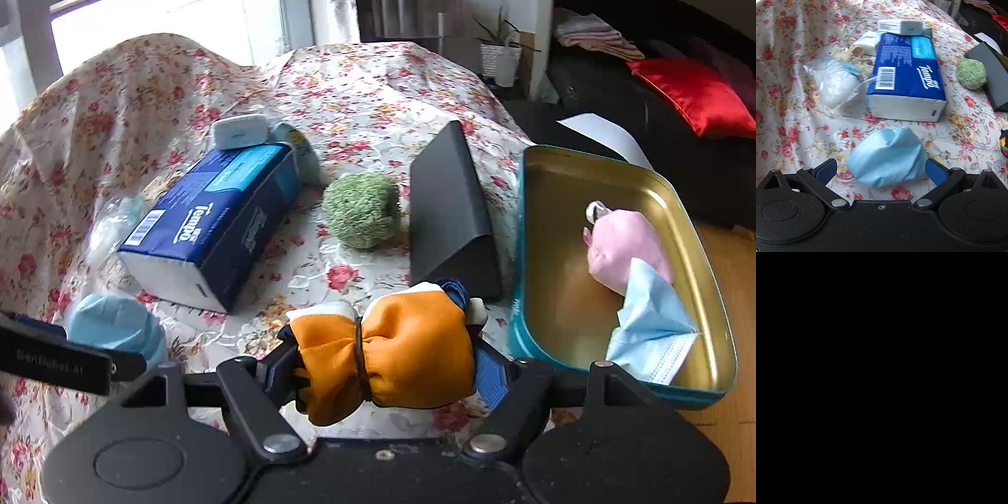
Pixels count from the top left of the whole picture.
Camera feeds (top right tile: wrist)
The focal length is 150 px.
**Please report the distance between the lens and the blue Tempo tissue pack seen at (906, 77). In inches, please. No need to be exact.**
6 inches from the camera.

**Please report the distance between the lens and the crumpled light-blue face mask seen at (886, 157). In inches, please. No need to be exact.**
5 inches from the camera.

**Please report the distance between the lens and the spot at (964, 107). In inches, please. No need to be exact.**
8 inches from the camera.

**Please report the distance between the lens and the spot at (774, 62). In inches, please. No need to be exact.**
7 inches from the camera.

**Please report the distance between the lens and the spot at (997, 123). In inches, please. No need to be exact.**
8 inches from the camera.

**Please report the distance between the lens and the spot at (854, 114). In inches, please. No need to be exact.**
8 inches from the camera.

